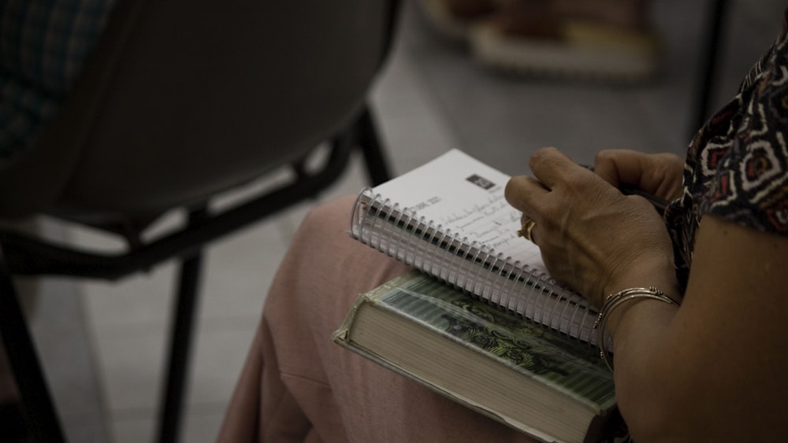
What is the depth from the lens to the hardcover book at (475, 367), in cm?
227.7
